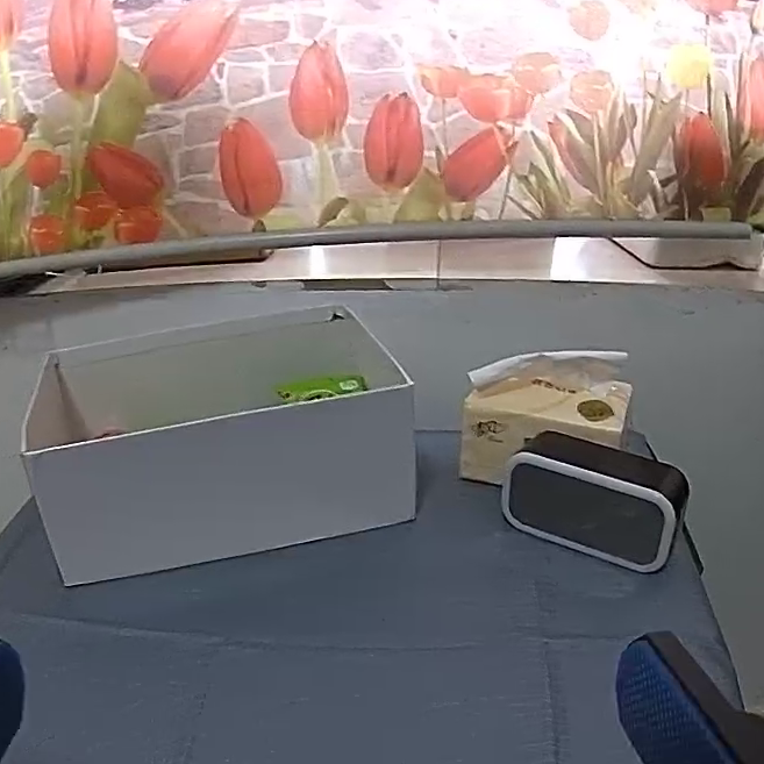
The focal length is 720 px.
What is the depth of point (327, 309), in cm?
68.7
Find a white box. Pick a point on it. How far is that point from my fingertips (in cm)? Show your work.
Where the fingertips would meet: pixel (321, 630), depth ≈ 12.9 cm
White box: pixel (200, 463), depth ≈ 49.9 cm
Forward = object depth - fingertip depth = 49.9 - 12.9 = 37.0 cm
Right of the fingertips ≈ -8.2 cm
Down from the fingertips ≈ -1.6 cm
Distance = √(forward² + right² + down²) = √(37.0² + (-8.2)² + (-1.6)²) = 37.9 cm
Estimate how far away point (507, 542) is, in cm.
53.4
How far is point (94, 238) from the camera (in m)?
0.721
